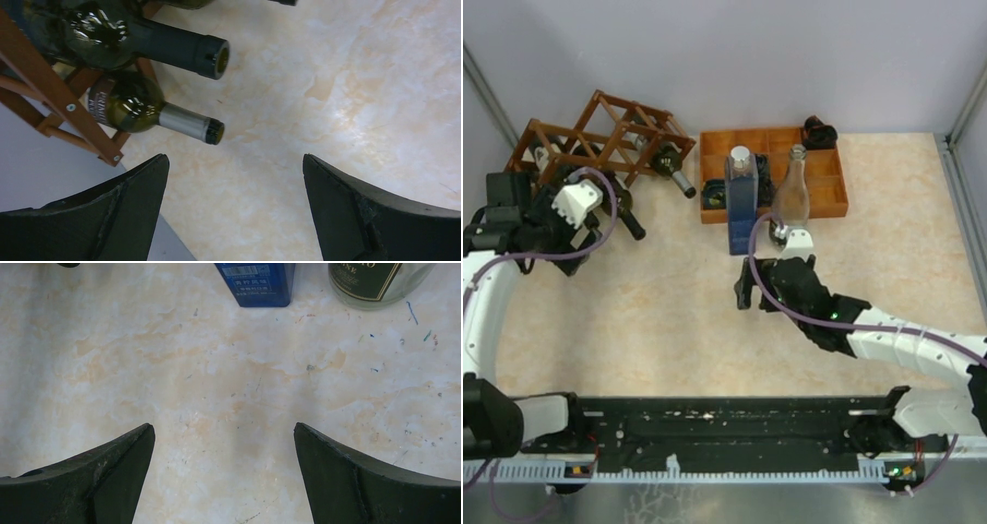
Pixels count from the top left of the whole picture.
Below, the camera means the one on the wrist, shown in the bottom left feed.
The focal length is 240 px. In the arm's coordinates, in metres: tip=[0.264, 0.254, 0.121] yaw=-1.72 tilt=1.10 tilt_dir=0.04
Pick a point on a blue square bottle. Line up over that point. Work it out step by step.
Blue square bottle: pixel (255, 282)
Spot straight below the gripper: (260, 433)
Gap right in the image ≈ 0.011 m (measured parallel to the ground, though from here the point appears left of the landing spot)
Gap up in the image ≈ 0.135 m
Image right, in the arm's axes = (cos(yaw), sin(yaw)) = (cos(-1.72), sin(-1.72)) = (-0.149, -0.989)
Image up, in the arm's axes = (-sin(yaw), cos(yaw)) = (0.989, -0.149)
Move = gap right × image right + gap up × image up = 0.011 × (-0.149, -0.989) + 0.135 × (0.989, -0.149) = (0.132, -0.031) m
Goal = tip + move = (0.264, 0.254) + (0.132, -0.031) = (0.396, 0.223) m
Length of the move = √(0.132² + (-0.031)²) = 0.136 m
Lined up already (within 0.02 m)? 0.136 ≥ 0.02, so no
